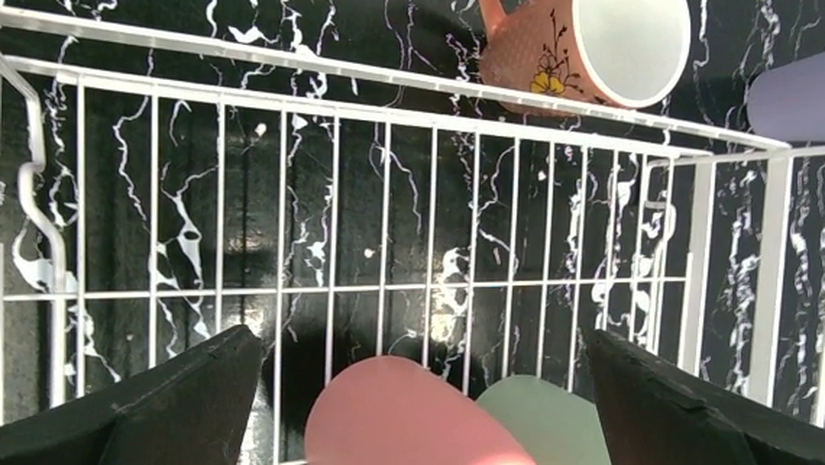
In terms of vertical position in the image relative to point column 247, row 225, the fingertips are further down.
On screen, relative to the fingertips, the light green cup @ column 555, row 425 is lower.
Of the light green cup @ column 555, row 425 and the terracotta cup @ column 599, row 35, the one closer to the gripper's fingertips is the light green cup.
